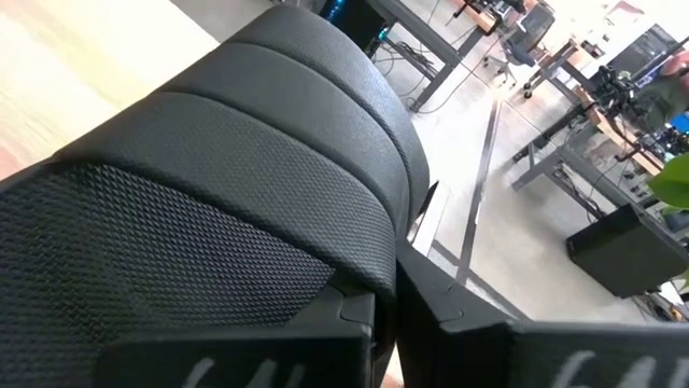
The distance from the camera to the surface at column 475, row 109 is 4.0 meters.
The 3D distance between the surface at column 475, row 109 and the surface at column 183, row 320 comes to 4.3 meters.
The surface at column 516, row 267 sits 2.4 meters from the camera.
The surface at column 619, row 238 has a depth from the camera of 2.7 meters.
The 3D distance between the surface at column 619, row 238 and the surface at column 546, row 198 comes to 0.9 meters.
Along the camera's viewing axis, the surface at column 511, row 223 is 2.8 meters out.
Of the surface at column 130, row 373 and the surface at column 183, row 320, nearest the camera position is the surface at column 130, row 373.
The camera depth at the surface at column 546, row 198 is 3.6 meters.
